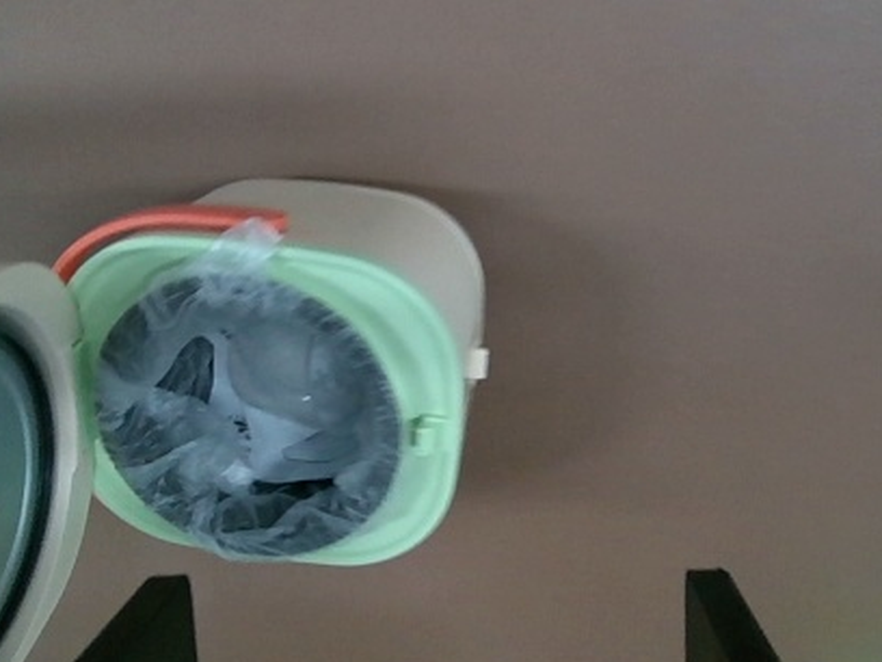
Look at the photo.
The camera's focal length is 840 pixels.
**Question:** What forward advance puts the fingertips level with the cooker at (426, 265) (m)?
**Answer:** 0.248

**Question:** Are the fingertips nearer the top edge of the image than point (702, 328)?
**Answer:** no

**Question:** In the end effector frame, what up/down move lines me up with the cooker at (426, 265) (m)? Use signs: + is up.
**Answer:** 0.027

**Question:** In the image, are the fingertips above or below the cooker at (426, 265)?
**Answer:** below

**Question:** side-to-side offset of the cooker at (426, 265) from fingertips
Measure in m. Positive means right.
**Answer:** -0.027

